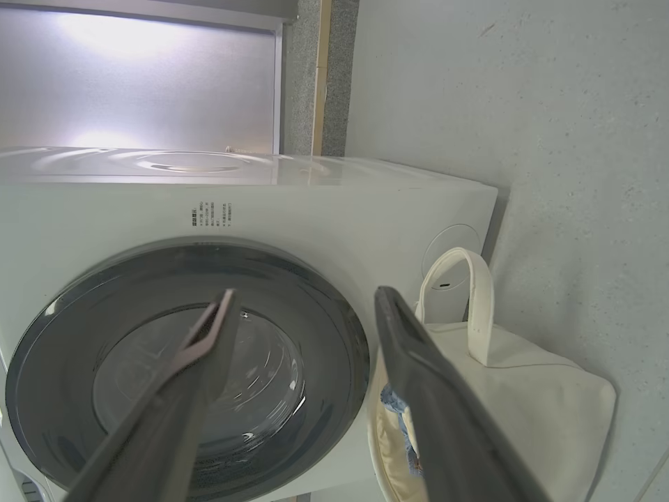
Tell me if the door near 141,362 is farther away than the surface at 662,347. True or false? true
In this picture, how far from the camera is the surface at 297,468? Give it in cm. Looks like 58.2 cm.
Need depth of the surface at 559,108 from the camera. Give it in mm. 508 mm or so.
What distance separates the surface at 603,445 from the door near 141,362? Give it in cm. About 61.5 cm, straight-line.
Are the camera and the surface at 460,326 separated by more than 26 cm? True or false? true
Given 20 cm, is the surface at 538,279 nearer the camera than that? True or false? false
